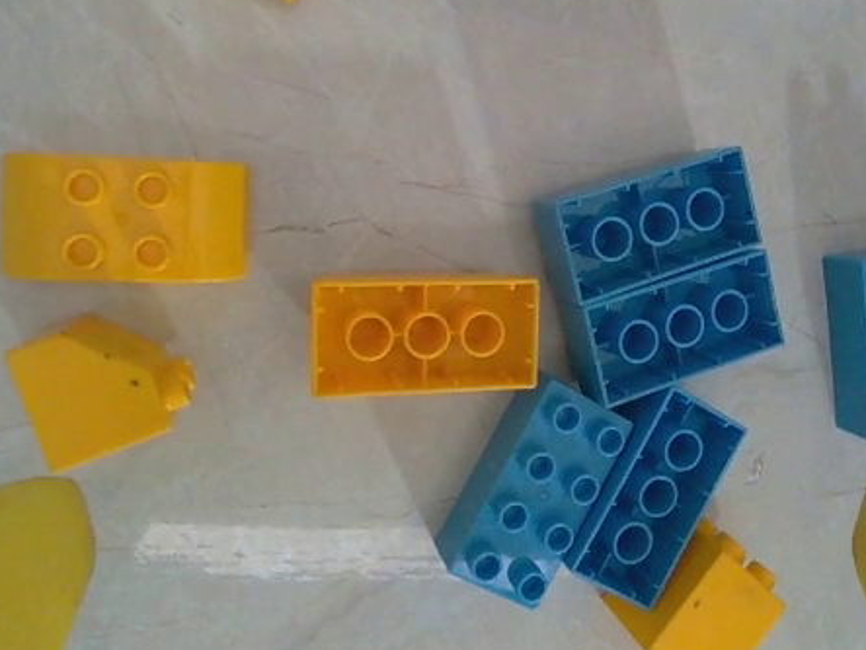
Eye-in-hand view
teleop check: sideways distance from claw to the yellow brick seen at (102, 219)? Left by 91 mm.
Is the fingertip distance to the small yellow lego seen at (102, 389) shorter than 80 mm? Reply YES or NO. NO.
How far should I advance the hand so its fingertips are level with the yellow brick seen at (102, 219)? Approximately 104 mm.
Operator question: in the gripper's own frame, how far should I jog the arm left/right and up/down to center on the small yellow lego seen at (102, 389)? Left by 87 mm / down by 42 mm.
